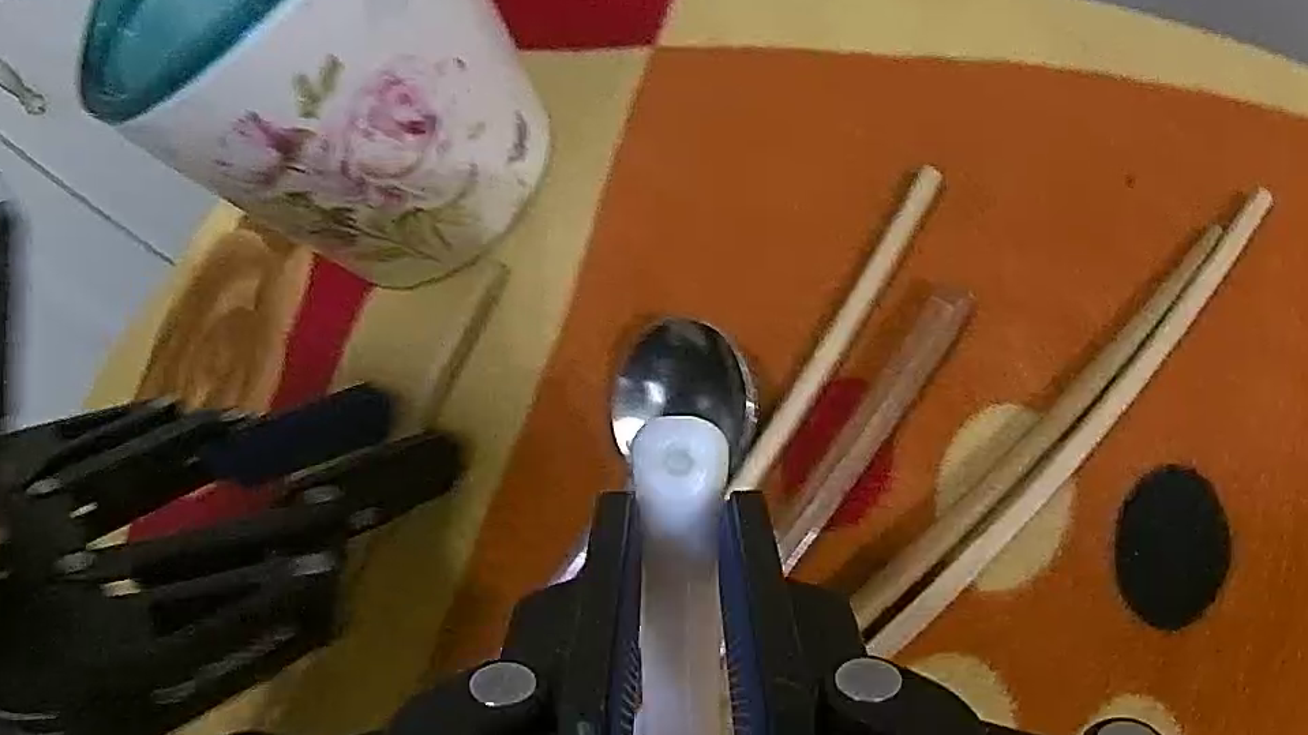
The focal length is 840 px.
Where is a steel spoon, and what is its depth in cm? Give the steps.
Position in the image: (689, 377)
Edges: (611, 390), (757, 392)
Apparent span = sqrt((757 - 611)^2 + (392 - 390)^2) = 146 px
True span: about 3.3 cm
Distance = focal length * true span / apparent span = 840 * 3.3 / 146 = 19.0 cm
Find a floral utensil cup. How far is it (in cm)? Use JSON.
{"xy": [368, 145], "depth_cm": 20.9}
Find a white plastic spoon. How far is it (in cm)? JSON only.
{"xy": [678, 717], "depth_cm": 12.4}
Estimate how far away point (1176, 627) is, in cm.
13.9
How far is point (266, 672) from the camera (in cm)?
14.1
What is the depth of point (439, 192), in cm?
23.7
